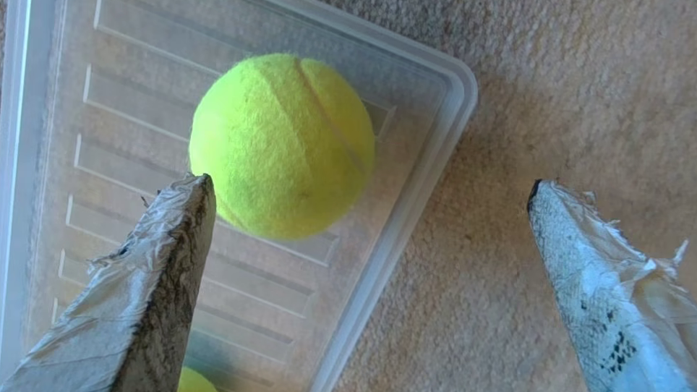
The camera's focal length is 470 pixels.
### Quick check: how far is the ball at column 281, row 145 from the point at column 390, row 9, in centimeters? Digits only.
8.1

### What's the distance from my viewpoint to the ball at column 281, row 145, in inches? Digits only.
5.7

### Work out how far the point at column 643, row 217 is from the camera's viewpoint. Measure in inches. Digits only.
8.0

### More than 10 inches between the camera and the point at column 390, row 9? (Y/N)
N

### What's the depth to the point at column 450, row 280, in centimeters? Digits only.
22.1

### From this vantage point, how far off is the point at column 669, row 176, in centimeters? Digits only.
19.7

